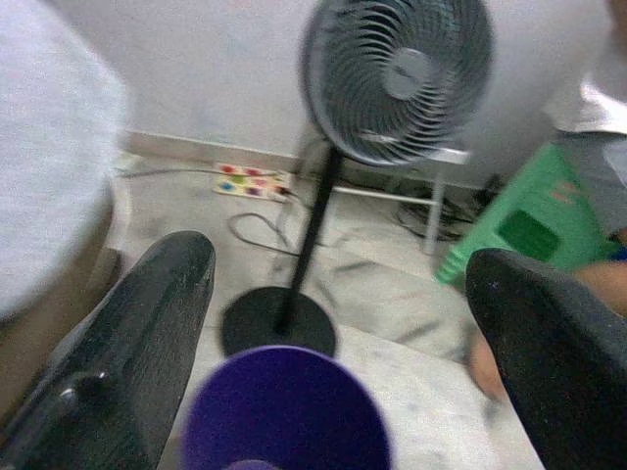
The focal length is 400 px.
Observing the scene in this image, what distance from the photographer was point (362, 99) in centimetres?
53.4

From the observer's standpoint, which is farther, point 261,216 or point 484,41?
point 261,216

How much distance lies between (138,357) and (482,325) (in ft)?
0.25

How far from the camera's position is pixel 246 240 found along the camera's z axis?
3.874 ft

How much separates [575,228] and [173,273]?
1.15 m

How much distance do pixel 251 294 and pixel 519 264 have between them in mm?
952

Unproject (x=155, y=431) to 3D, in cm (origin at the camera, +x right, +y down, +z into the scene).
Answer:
(-2.8, 3.4, 6.9)

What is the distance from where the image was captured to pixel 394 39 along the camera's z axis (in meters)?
0.50

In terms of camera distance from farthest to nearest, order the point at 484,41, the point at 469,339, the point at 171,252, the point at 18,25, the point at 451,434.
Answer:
the point at 469,339, the point at 451,434, the point at 484,41, the point at 18,25, the point at 171,252

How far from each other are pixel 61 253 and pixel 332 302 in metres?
0.94

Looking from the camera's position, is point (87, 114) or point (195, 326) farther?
point (87, 114)

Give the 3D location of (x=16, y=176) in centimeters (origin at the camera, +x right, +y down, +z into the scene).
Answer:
(-12.8, -2.5, 16.9)

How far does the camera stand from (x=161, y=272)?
7.5cm

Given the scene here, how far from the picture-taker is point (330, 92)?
51.9 centimetres

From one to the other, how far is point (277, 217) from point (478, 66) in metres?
0.85

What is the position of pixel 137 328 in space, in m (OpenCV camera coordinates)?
(-0.027, 0.014, 0.061)

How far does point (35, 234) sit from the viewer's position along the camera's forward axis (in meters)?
0.17

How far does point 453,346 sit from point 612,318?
44.36 inches

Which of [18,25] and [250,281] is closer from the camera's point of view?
[18,25]

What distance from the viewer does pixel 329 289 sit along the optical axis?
1129mm

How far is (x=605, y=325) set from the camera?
0.06 m

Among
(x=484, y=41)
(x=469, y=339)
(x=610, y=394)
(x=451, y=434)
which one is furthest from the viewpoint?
(x=469, y=339)

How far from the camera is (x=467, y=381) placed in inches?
40.28
